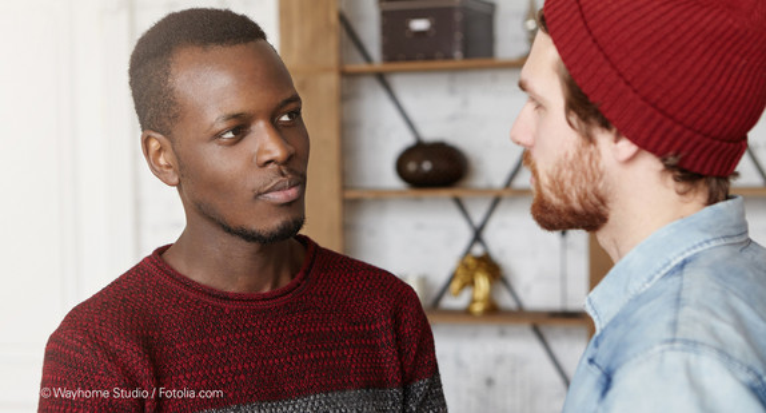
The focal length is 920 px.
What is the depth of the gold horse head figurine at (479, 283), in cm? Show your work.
Endpoints: (475, 254), (475, 315)
Real size ≈ 26.1 cm
Size in the image = 315 - 254 = 61 px
Distance from the camera = focal length × real size / size in the image = 920 × 26.1 / 61 = 393.6 cm
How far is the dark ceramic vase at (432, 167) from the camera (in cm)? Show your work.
Endpoints: (395, 164), (468, 164)
Real size ≈ 30.8 cm
Size in the image = 468 - 395 = 73 px
Distance from the camera = focal length × real size / size in the image = 920 × 30.8 / 73 = 388.2 cm
